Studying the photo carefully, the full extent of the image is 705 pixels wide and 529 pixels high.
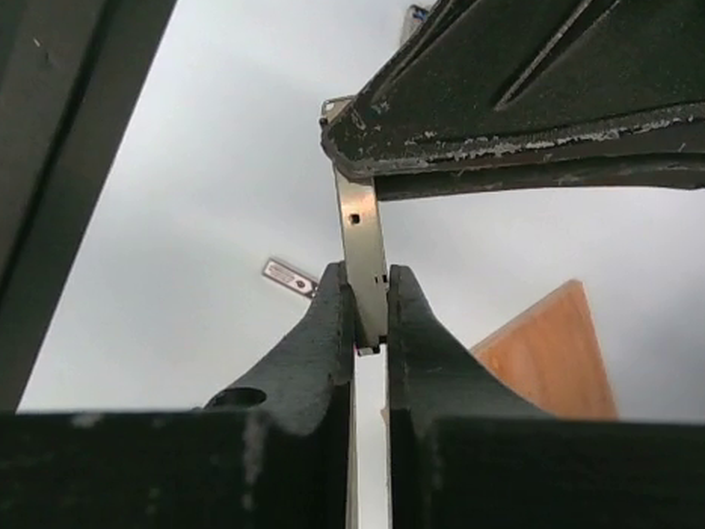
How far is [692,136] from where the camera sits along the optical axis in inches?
4.24

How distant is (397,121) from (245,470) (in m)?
0.114

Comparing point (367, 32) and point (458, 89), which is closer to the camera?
point (458, 89)

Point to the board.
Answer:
(554, 346)

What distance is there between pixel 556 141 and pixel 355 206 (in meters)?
0.051

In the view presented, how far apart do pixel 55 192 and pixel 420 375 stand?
0.341 meters

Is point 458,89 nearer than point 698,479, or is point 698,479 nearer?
point 698,479

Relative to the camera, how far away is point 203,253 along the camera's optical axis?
0.406 meters

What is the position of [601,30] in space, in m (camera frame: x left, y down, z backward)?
(-0.050, -0.047, -0.117)

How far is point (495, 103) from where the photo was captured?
12.7 centimetres

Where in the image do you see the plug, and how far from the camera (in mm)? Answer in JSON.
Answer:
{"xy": [363, 242], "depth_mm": 148}

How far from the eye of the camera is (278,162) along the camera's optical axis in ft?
1.404

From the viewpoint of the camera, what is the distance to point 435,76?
134mm

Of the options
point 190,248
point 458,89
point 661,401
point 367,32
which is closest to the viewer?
point 458,89

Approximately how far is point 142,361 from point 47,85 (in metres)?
0.182

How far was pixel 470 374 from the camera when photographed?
0.093m

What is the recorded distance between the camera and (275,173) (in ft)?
1.400

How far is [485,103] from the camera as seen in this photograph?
0.420ft

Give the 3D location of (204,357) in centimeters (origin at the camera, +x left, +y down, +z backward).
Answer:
(10.1, 6.3, -40.5)
